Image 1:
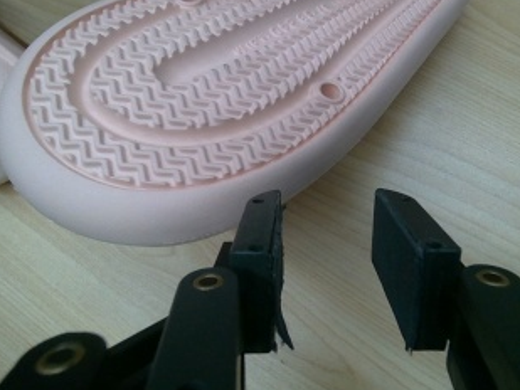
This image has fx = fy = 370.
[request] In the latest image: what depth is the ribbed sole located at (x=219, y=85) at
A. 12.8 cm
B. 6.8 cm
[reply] A.
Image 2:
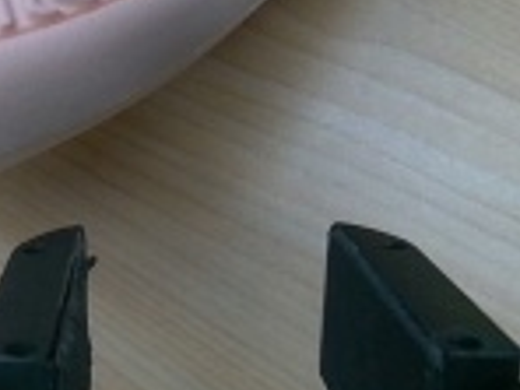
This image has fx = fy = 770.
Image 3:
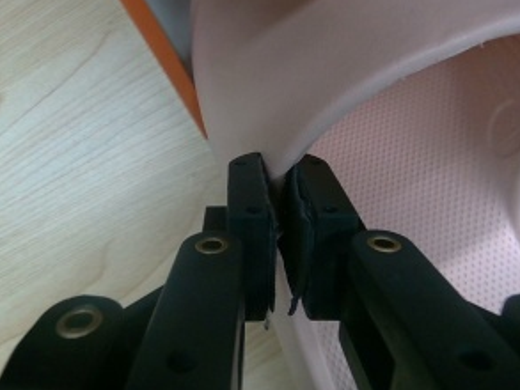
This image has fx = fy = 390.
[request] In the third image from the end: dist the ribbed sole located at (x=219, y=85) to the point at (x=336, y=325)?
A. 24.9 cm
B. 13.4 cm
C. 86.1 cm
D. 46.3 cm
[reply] B.
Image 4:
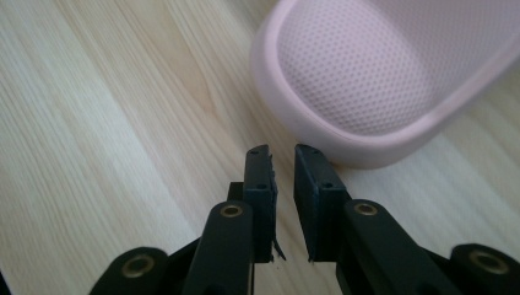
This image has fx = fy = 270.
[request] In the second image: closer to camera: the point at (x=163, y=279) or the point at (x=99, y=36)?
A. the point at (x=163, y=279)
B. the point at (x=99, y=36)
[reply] B.
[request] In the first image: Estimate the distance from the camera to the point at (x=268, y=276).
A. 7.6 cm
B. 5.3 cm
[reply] A.
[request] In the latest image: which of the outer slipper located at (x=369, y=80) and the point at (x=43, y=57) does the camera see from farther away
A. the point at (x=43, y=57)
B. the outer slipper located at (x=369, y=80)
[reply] A.
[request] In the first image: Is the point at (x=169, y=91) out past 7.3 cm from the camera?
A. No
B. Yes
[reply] B.
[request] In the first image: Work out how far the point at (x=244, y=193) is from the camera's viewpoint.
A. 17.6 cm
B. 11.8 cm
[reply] B.
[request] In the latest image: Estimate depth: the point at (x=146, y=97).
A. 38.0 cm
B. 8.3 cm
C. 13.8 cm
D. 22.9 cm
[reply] C.
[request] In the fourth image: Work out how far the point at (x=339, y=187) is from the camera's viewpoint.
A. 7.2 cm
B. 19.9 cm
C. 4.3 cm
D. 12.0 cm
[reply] A.
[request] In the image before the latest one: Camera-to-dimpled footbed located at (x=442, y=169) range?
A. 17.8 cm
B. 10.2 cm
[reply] A.
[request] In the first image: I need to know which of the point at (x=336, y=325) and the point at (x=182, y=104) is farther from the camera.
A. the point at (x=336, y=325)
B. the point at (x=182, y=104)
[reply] A.
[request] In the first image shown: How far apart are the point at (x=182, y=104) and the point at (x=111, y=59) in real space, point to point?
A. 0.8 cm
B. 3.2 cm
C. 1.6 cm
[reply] B.
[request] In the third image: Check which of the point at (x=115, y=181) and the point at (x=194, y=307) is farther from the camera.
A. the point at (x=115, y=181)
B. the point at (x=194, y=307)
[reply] A.
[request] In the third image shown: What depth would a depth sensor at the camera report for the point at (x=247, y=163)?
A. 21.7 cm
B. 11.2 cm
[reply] B.
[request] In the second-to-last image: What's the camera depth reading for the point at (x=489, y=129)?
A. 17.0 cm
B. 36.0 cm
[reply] A.
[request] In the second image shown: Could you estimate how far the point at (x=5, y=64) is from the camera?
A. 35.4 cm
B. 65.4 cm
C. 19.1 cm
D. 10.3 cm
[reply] D.
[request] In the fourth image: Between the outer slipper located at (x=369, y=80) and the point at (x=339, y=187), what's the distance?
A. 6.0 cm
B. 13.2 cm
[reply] A.
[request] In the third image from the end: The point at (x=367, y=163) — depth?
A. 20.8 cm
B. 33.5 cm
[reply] A.
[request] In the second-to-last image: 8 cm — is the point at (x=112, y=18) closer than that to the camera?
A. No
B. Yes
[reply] A.
